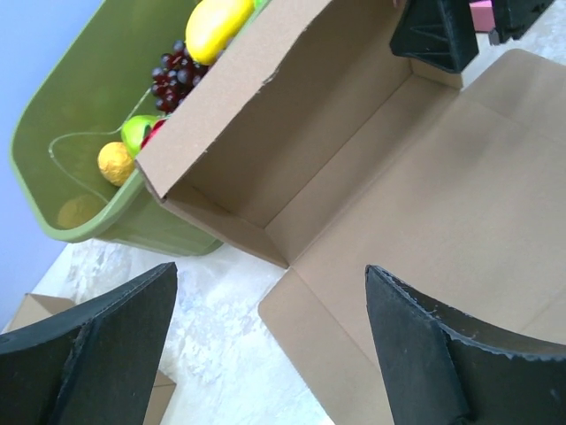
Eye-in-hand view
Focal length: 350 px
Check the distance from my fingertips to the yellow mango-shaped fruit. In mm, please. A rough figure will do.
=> 357 mm
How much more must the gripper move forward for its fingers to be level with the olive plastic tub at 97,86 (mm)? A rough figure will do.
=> 356 mm
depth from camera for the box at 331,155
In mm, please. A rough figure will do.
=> 392 mm
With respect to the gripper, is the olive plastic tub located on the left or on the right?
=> Left
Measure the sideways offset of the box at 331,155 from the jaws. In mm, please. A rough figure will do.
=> Right: 58 mm
